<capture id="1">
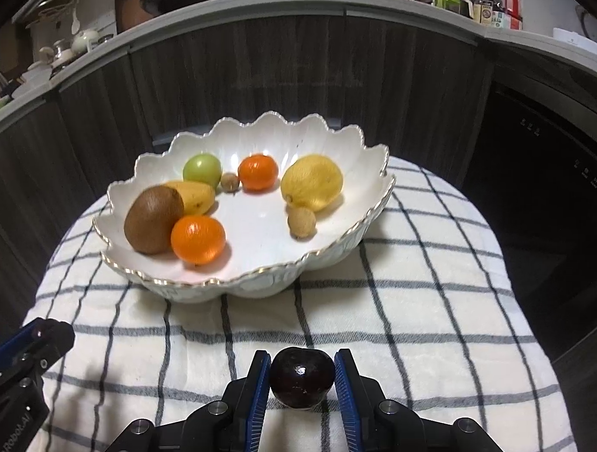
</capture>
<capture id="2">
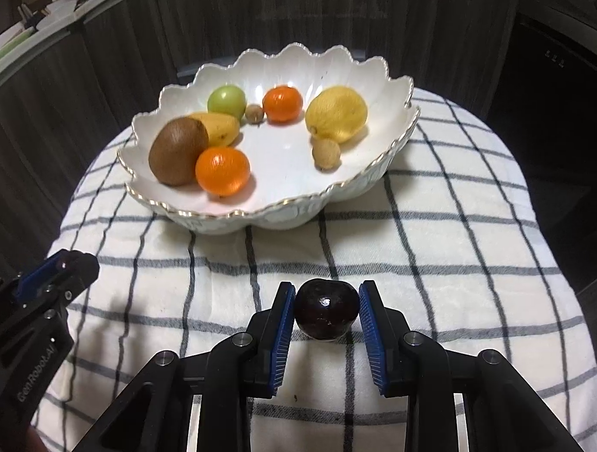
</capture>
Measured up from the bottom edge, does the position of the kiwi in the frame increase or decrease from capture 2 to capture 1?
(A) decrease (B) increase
(A) decrease
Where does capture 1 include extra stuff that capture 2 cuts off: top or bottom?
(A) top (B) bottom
(A) top
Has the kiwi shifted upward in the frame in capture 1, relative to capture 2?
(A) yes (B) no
(B) no
